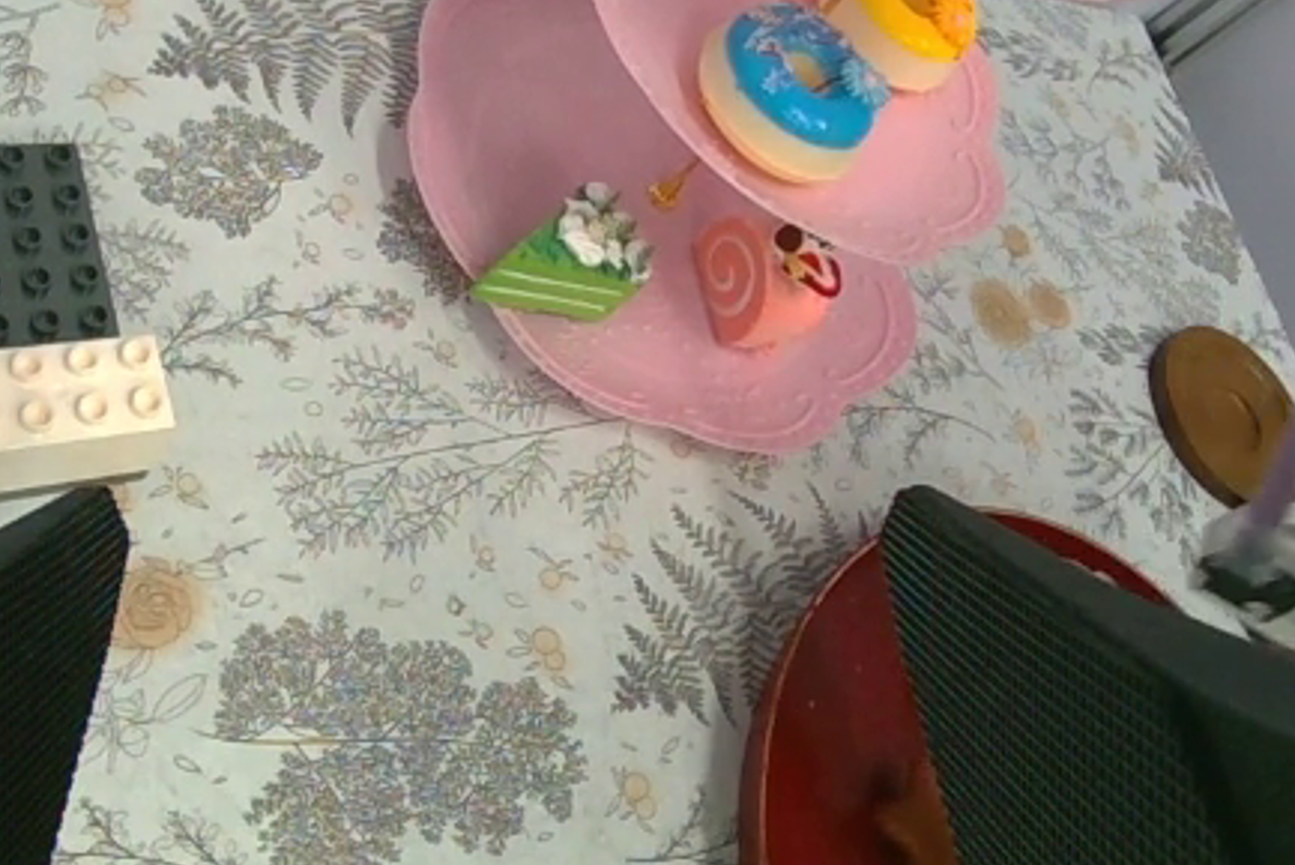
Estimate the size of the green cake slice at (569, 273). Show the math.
Real size ≈ 5.7 cm
Edges: (527, 310), (633, 219)
Apparent size = √((633 - 527)² + (310 - 219)²) = 140 px
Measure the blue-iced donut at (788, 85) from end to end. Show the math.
Real size ≈ 6.5 cm
Edges: (726, 25), (852, 158)
Apparent size = √((852 - 726)² + (158 - 25)²) = 183 px
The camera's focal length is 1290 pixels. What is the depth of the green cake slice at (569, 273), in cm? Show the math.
Depth = focal length × real size / apparent size = 1290 × 5.7 / 140 = 52.5 cm
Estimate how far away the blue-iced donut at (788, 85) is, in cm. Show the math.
Depth = focal length × real size / apparent size = 1290 × 6.5 / 183 = 45.8 cm
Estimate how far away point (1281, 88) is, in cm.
84.9
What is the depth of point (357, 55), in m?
0.552
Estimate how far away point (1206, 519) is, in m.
0.665
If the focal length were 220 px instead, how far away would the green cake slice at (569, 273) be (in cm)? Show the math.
Depth = focal length × real size / apparent size = 220 × 5.7 / 140 = 9.0 cm
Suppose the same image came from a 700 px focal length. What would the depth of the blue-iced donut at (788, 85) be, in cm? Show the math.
Depth = focal length × real size / apparent size = 700 × 6.5 / 183 = 24.9 cm
